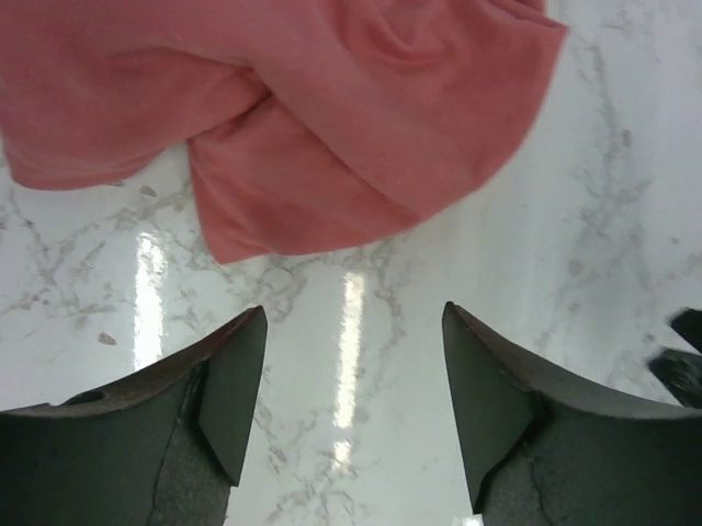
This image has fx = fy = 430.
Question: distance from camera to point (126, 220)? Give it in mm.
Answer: Approximately 246 mm

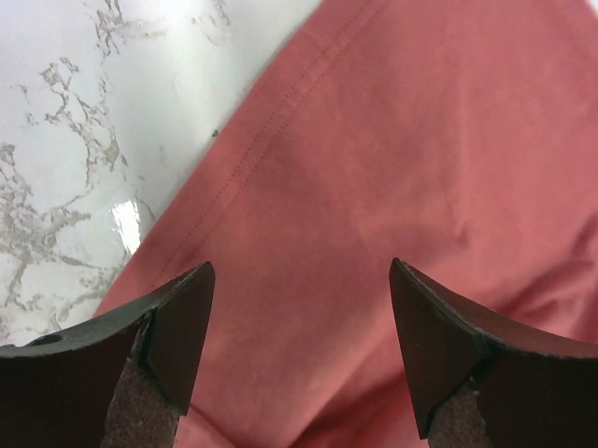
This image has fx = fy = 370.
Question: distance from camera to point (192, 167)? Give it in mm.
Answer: Approximately 149 mm

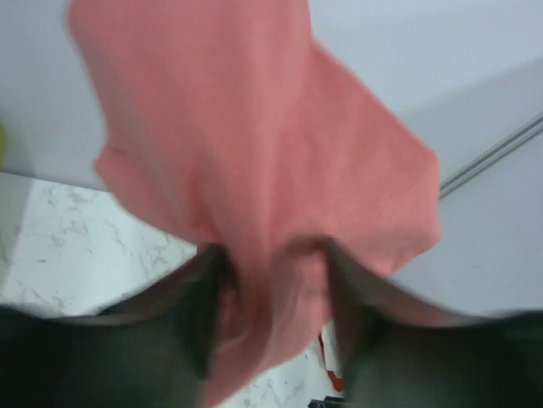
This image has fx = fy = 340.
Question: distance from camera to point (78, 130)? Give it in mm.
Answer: Approximately 586 mm

